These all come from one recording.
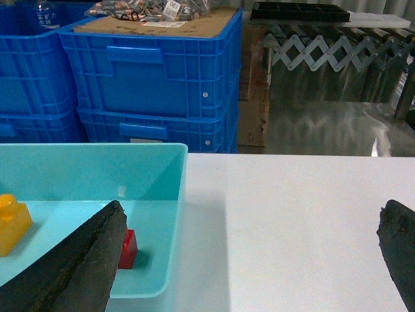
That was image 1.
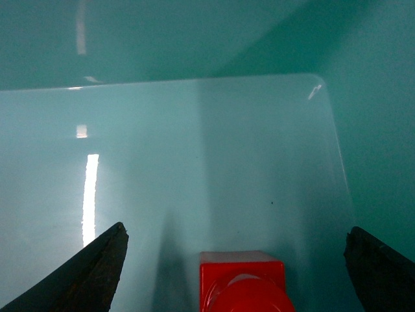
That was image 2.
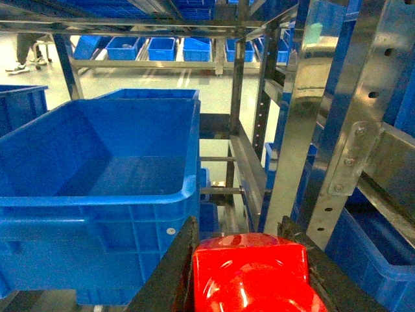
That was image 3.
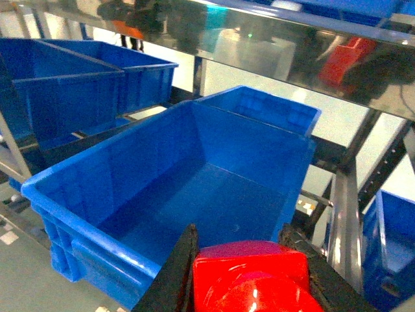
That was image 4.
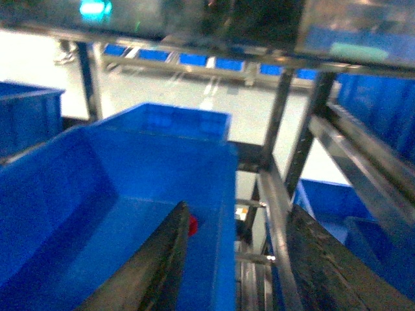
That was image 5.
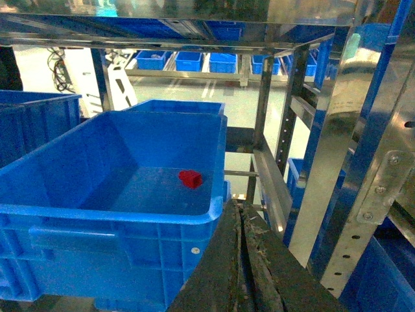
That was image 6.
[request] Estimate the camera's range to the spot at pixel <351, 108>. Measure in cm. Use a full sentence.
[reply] The range from the camera to the spot at pixel <351, 108> is 26.8 centimetres.
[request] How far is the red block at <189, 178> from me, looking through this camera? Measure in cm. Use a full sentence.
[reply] The red block at <189, 178> appears at a camera distance of 64.0 centimetres.
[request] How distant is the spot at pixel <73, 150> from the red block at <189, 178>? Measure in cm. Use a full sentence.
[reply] As the crow flies, the red block at <189, 178> to the spot at pixel <73, 150> is 26.0 centimetres.
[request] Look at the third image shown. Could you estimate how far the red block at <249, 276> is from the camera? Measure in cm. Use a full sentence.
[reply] The depth at the red block at <249, 276> is 6.5 centimetres.
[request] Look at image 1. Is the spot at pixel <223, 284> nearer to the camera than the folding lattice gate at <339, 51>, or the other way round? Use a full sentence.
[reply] Between the folding lattice gate at <339, 51> and the spot at pixel <223, 284>, the one closer to the camera is the spot at pixel <223, 284>.
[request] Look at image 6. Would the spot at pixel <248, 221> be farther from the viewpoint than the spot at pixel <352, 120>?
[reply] No
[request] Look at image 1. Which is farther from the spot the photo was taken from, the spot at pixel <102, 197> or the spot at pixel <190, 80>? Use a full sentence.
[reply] Between the spot at pixel <102, 197> and the spot at pixel <190, 80>, the more distant from the lens is the spot at pixel <190, 80>.
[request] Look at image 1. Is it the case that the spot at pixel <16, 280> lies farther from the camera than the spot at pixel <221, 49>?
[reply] No
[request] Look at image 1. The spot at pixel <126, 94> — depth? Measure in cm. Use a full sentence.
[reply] By my estimate, the spot at pixel <126, 94> is 63.3 centimetres from the camera.
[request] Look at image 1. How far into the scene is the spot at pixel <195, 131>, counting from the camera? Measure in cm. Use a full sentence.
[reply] Measured from the camera, the spot at pixel <195, 131> is 63.8 centimetres away.
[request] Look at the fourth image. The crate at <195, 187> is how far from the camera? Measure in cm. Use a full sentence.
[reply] The depth at the crate at <195, 187> is 62.6 centimetres.
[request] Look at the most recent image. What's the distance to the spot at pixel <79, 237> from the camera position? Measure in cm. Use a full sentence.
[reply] From the lens, the spot at pixel <79, 237> is about 28.4 centimetres away.
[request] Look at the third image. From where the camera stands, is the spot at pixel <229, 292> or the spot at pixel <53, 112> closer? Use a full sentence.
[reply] Of the spot at pixel <229, 292> and the spot at pixel <53, 112>, the lower depth value goes to the spot at pixel <229, 292>.
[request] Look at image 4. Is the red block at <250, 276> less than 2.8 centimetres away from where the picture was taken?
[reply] No
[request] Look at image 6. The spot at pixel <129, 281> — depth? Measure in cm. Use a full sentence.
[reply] Measured from the camera, the spot at pixel <129, 281> is 33.4 centimetres away.
